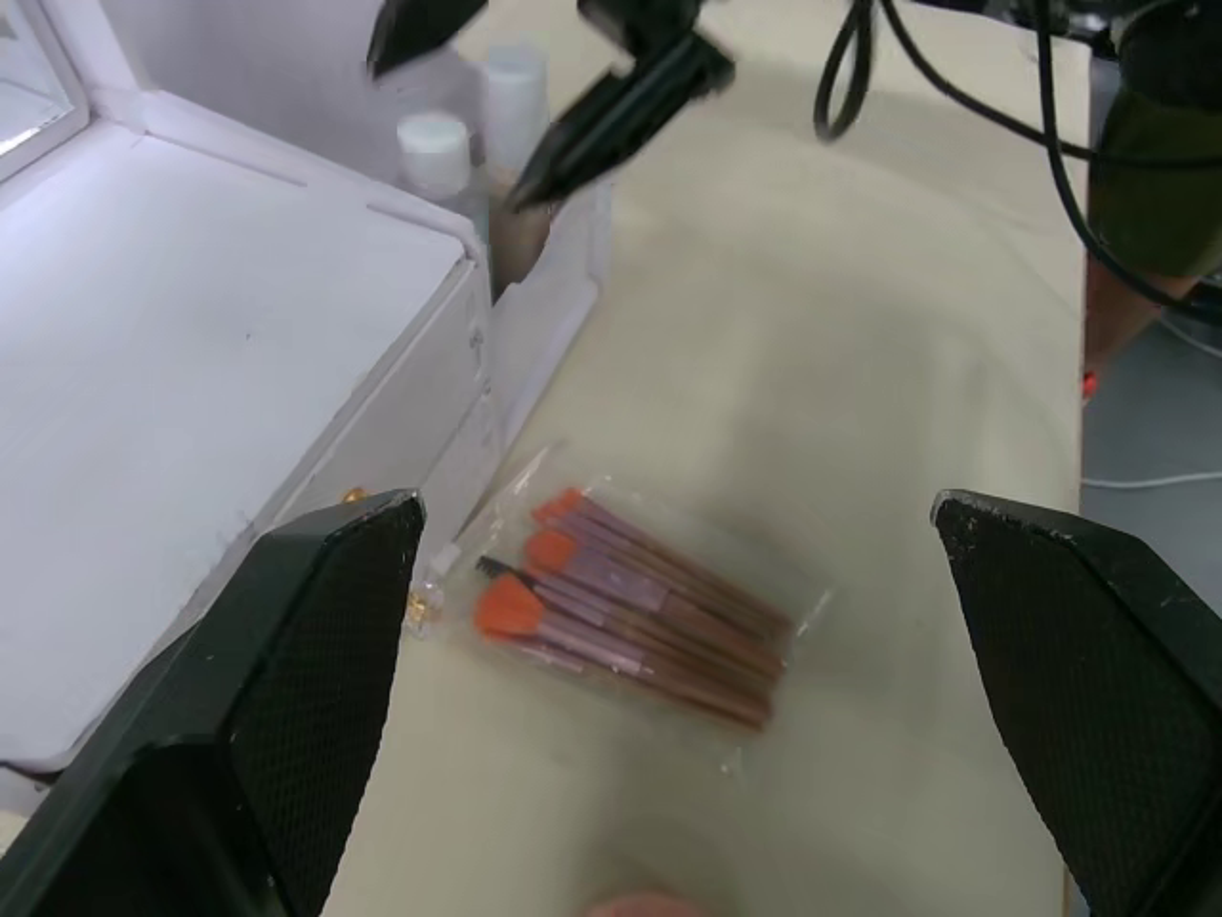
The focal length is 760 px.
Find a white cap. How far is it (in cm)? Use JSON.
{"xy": [434, 142], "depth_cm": 24.3}
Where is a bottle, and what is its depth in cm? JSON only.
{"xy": [516, 115], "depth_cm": 26.3}
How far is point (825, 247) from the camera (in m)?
0.40
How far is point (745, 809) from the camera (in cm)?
23.8
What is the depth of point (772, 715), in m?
0.26
